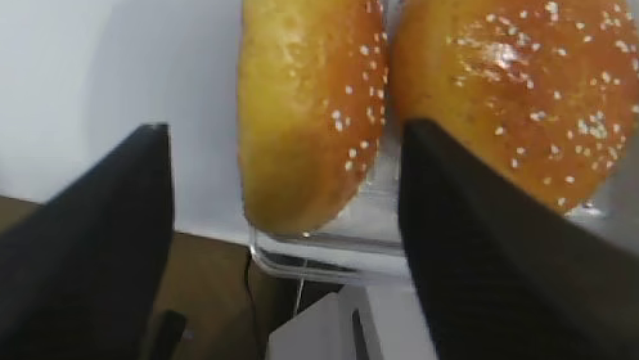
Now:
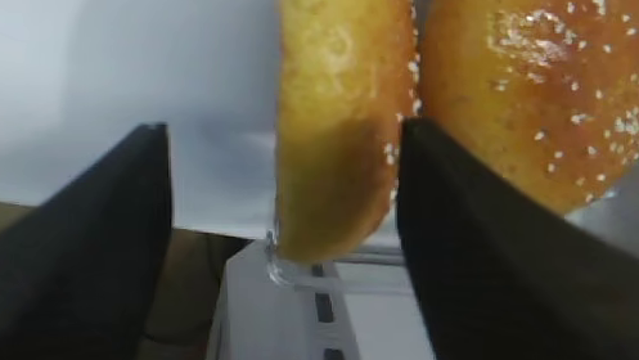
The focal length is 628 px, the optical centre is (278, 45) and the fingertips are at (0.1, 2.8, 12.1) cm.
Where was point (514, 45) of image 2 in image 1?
[470, 45]
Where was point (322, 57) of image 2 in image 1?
[274, 29]
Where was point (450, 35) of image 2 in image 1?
[416, 39]
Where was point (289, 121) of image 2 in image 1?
[246, 85]
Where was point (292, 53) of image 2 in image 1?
[249, 25]
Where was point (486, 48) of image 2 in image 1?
[445, 47]
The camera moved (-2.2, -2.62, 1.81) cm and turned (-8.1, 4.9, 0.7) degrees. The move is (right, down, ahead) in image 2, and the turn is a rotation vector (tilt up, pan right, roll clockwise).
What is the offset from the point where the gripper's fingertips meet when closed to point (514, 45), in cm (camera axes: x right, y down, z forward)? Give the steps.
In image 1: (470, 45)
Lens distortion: small
Corrected for the turn = (470, 45) rotated by (8.1, -4.9, -0.7) degrees = (414, -45)
Parallax in x = 414 − 514 = -100 px
Pixels from centre = 414 − 278 = 136 px
Depth = (focal length × move right − pixels from centre × move ahead) / parallax = (628 × (-2.2) − 136 × 1.81) / (-100) = (-1381.6 − 246.16) / (-100) = -1627.76 / (-100) = 16.3 cm
Right of the camera = (x − centre x) × depth / focal length = (514 − 278) × 16.3 / 628 = 6.1 cm
Down from the camera = (y − centre y) × depth / focal length = (45 − 45) × 16.3 / 628 = 0.0 cm
Offset = (right, down, depth) − fingertips = (6.1, 0.0, 16.3) − (0.1, 2.8, 12.1) = (6.0, -2.8, 4.2) cm
Between the fingers? no
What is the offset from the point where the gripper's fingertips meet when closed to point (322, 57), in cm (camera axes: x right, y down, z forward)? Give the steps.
In image 1: (274, 29)
Lens distortion: small
Corrected for the turn = (274, 29) rotated by (8.1, -4.9, -0.7) degrees = (219, -61)
Parallax in y = -61 − 57 = -118 px
Pixels from centre = -61 − 45 = -106 px
Depth = (focal length × move down − pixels from centre × move ahead) / parallax = (628 × (-2.62) − (-106) × 1.81) / (-118) = (-1645.36 − (-191.86)) / (-118) = -1453.5 / (-118) = 12.3 cm
Right of the camera = (x − centre x) × depth / focal length = (322 − 278) × 12.3 / 628 = 0.9 cm
Down from the camera = (y − centre y) × depth / focal length = (57 − 45) × 12.3 / 628 = 0.2 cm
Offset = (right, down, depth) − fingertips = (0.9, 0.2, 12.3) − (0.1, 2.8, 12.1) = (0.8, -2.6, 0.2) cm
Between the fingers? no
